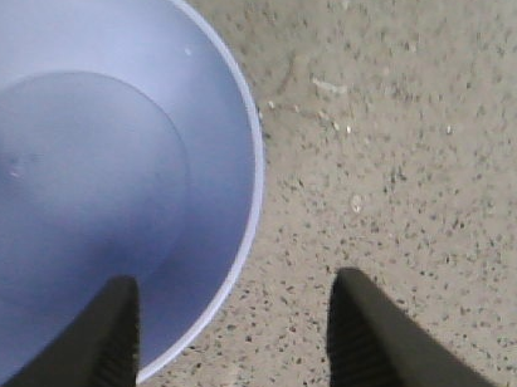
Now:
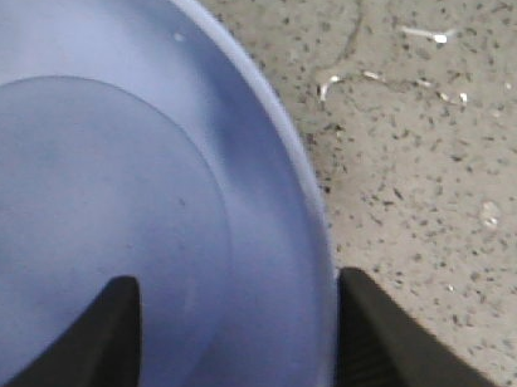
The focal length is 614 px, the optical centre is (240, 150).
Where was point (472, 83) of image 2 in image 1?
[354, 121]
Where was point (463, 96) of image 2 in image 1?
[348, 127]
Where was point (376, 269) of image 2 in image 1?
[281, 230]
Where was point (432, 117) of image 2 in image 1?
[327, 138]
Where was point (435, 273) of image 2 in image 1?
[318, 236]
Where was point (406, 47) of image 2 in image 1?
[317, 93]
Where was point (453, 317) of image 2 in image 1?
[326, 267]
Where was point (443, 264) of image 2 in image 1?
[324, 231]
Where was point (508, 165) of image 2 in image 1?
[371, 173]
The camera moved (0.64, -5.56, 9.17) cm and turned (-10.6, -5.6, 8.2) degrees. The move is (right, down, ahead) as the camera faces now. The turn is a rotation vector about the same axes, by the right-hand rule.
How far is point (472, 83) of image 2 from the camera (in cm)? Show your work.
In image 1: (354, 121)
Lens distortion: small
Without the rotation = (354, 121) rotated by (10.6, 5.6, -8.2) degrees = (408, -18)
Disparity in y = -18 - 83 = -101 px
Pixels from centre = -18 - 150 = -168 px
Depth = (focal length × move down - pixels from centre × move ahead) / disparity = (614 × (-5.56) - (-168) × 9.17) / (-101) = (-3413.84 - (-1540.56)) / (-101) = -1873.28 / (-101) = 18.5 cm
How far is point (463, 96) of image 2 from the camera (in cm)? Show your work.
In image 1: (348, 127)
Lens distortion: small
Without the rotation = (348, 127) rotated by (10.6, 5.6, -8.2) degrees = (402, -11)
Disparity in y = -11 - 96 = -107 px
Pixels from centre = -11 - 150 = -161 px
Depth = (focal length × move down - pixels from centre × move ahead) / disparity = (614 × (-5.56) - (-161) × 9.17) / (-107) = (-3413.84 - (-1476.37)) / (-107) = -1937.47 / (-107) = 18.1 cm
